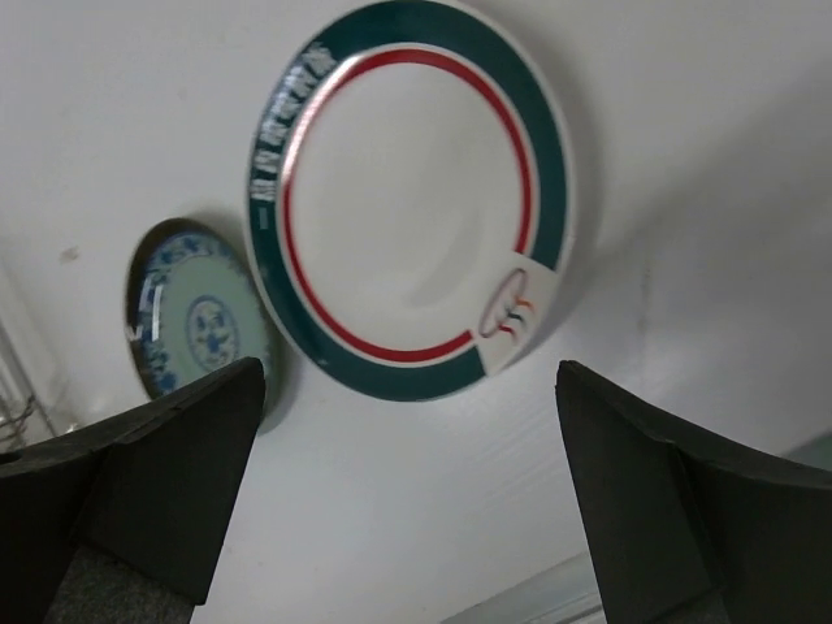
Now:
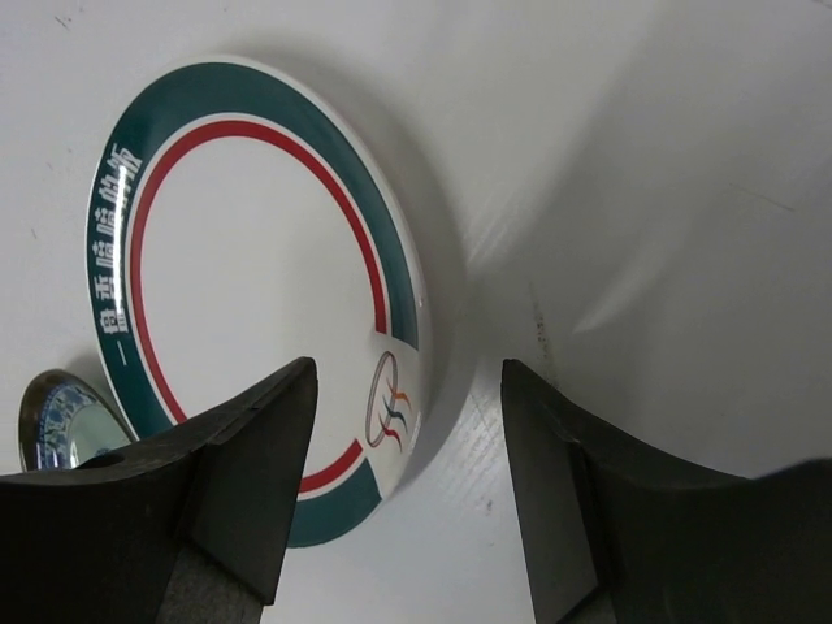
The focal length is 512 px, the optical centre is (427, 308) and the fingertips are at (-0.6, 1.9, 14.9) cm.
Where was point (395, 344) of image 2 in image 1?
[531, 264]
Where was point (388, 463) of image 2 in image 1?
[497, 352]
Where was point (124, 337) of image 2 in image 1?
[269, 205]
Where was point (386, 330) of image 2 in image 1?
[524, 252]
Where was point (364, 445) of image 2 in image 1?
[475, 335]
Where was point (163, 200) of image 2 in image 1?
[344, 99]
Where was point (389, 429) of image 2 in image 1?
[504, 326]
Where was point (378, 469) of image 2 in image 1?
[486, 355]
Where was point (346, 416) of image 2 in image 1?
[462, 310]
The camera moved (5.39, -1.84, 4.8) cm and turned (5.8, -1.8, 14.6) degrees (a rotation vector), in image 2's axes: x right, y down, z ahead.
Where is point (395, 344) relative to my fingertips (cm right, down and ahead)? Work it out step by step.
Same point in image 1: (531, 264)
Lens distortion: small
Corrected for the turn = (531, 264) rotated by (-5.8, 1.8, -14.6) degrees = (539, 288)
Disparity in x = 539 − 395 = 144 px
Pixels from centre = 539 − 427 = 112 px
Depth = (focal length × move right − pixels from centre × move ahead) / disparity = (512 × 5.39 − 112 × 4.8) / 144 = (2759.68 − 537.6) / 144 = 2222.08 / 144 = 15.4 cm
Right of the camera = (x − centre x) × depth / focal length = (395 − 427) × 15.4 / 512 = -1.0 cm
Down from the camera = (y − centre y) × depth / focal length = (344 − 308) × 15.4 / 512 = 1.1 cm
From the fingertips = (right, down, depth) − fingertips = (-1.0, 1.1, 15.4) − (-0.6, 1.9, 14.9) = (-0.4, -0.8, 0.5) cm
Between the fingers? maybe
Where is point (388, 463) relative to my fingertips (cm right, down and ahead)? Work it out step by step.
Same point in image 1: (497, 352)
Lens distortion: small
Corrected for the turn = (497, 352) rotated by (-5.8, 1.8, -14.6) degrees = (530, 383)
Disparity in x = 530 − 388 = 142 px
Pixels from centre = 530 − 427 = 103 px
Depth = (focal length × move right − pixels from centre × move ahead) / disparity = (512 × 5.39 − 103 × 4.8) / 142 = (2759.68 − 494.4) / 142 = 2265.28 / 142 = 16.0 cm
Right of the camera = (x − centre x) × depth / focal length = (388 − 427) × 16.0 / 512 = -1.2 cm
Down from the camera = (y − centre y) × depth / focal length = (463 − 308) × 16.0 / 512 = 4.8 cm
From the fingertips = (right, down, depth) − fingertips = (-1.2, 4.8, 16.0) − (-0.6, 1.9, 14.9) = (-0.6, 2.9, 1.1) cm
Between the fingers? no
